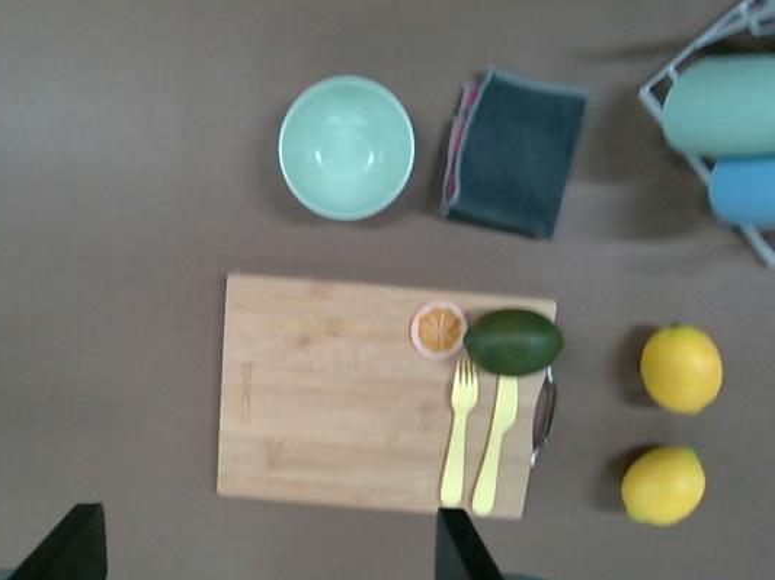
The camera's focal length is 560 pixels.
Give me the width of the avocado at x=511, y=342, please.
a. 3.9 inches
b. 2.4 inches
b
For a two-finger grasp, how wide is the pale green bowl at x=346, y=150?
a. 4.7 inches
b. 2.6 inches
a
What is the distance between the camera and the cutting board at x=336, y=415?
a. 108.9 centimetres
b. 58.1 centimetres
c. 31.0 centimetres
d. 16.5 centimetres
b
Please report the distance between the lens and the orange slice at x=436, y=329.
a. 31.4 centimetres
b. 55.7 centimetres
b
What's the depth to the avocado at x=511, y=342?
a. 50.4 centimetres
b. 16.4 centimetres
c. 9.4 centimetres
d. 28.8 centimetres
a
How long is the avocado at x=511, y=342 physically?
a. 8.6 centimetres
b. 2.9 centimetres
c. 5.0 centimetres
a
